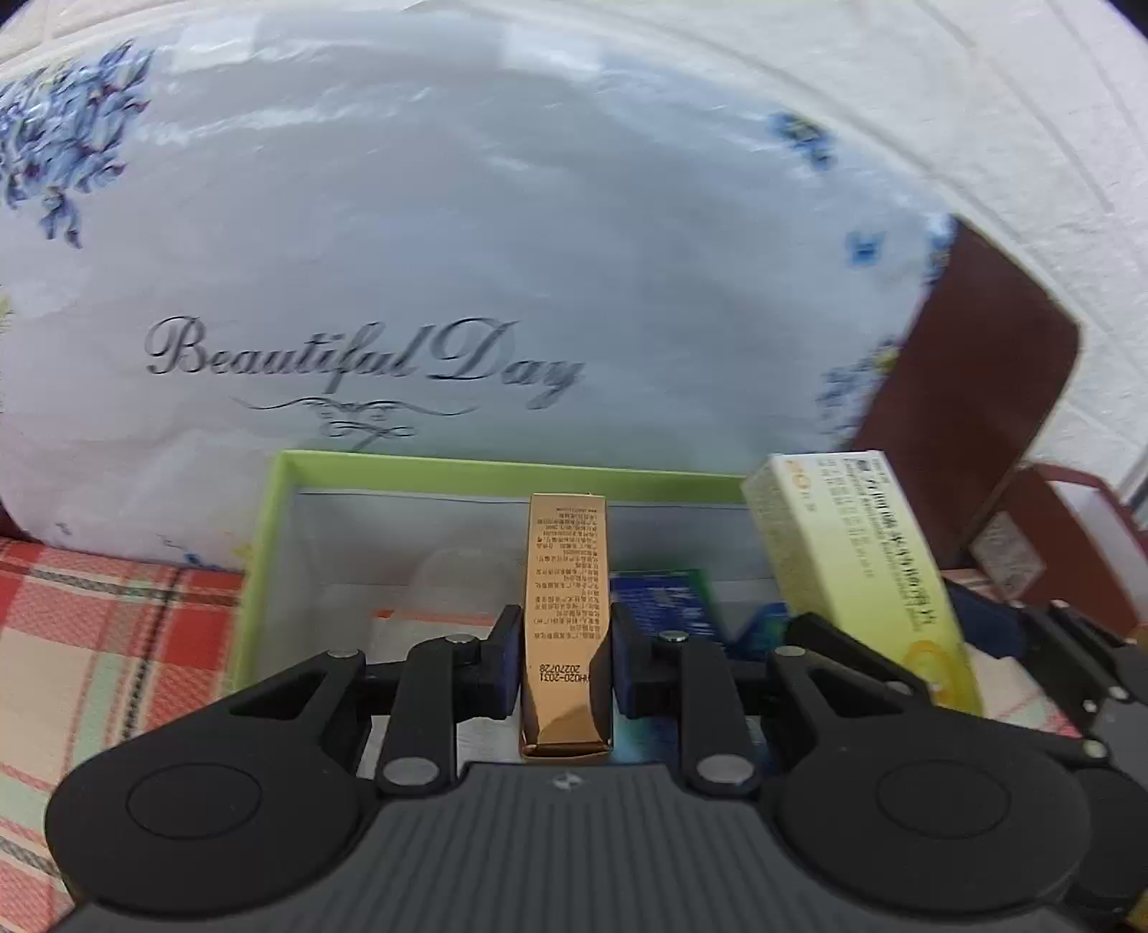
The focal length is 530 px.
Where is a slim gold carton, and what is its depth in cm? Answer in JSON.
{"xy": [567, 708], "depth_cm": 11.9}
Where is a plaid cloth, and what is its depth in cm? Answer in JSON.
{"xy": [149, 665], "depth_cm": 18.8}
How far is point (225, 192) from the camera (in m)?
0.126
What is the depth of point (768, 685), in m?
0.089
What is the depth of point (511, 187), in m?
0.148
